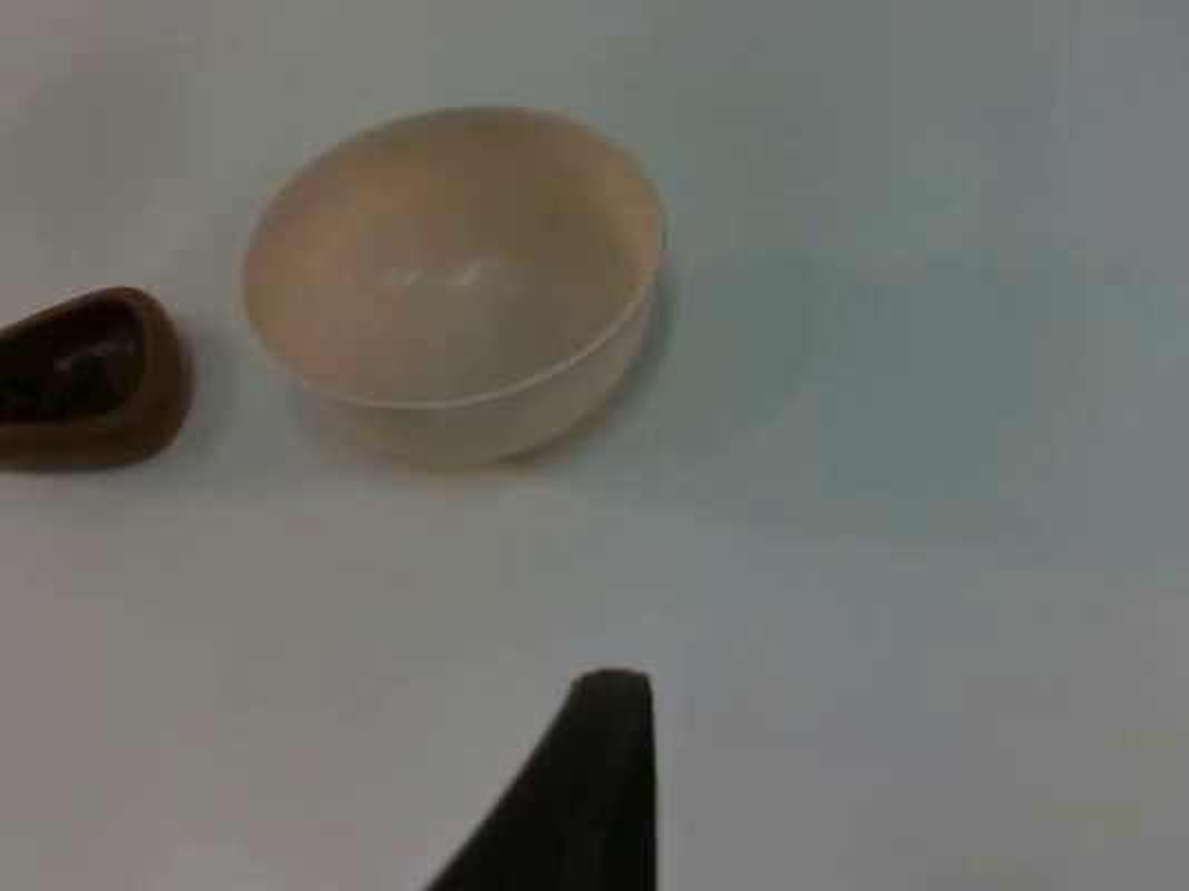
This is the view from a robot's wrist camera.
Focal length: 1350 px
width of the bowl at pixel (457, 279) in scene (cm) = 14.0
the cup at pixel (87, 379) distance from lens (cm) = 51.4
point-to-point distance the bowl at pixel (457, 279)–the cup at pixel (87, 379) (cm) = 14.2
